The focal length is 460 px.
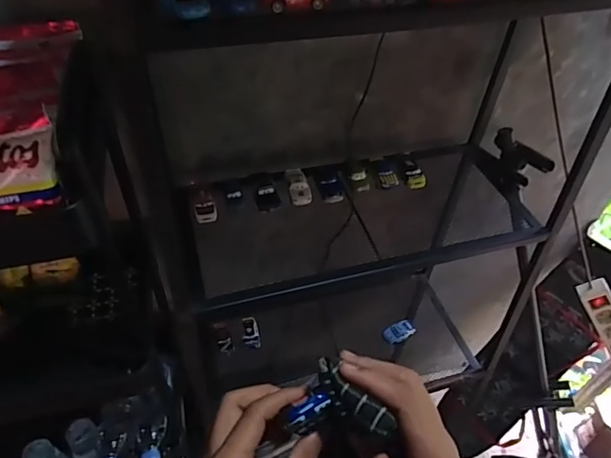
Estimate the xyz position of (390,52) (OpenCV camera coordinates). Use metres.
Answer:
(0.131, -0.270, 0.708)

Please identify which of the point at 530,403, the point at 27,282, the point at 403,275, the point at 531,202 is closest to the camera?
the point at 27,282

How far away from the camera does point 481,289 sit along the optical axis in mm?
1349

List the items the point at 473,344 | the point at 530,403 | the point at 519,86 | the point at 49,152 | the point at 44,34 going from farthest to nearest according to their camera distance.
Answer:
the point at 473,344
the point at 530,403
the point at 519,86
the point at 44,34
the point at 49,152

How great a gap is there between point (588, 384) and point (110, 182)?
4.981 ft

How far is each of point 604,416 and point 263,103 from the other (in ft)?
4.213

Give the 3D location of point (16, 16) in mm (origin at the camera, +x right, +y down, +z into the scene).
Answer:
(-331, -243, 531)

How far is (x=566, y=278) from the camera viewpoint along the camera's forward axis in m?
1.250

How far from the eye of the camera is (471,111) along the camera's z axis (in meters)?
0.806

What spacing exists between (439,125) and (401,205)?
21.7cm

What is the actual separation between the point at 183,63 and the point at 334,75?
226 mm

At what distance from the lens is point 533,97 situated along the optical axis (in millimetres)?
828

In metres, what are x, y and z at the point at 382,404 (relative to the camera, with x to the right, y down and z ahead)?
(0.048, 0.110, 0.292)

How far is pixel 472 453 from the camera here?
1.393 metres

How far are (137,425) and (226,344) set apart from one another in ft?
0.707

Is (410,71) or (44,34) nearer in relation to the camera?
(44,34)

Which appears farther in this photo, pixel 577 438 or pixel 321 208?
pixel 577 438

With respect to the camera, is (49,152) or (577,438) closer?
(49,152)

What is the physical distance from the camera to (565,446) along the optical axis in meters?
1.382

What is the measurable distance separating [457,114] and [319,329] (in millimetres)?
579

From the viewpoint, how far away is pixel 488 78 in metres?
0.758

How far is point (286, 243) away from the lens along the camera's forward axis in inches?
37.03

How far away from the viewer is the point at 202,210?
68.1cm
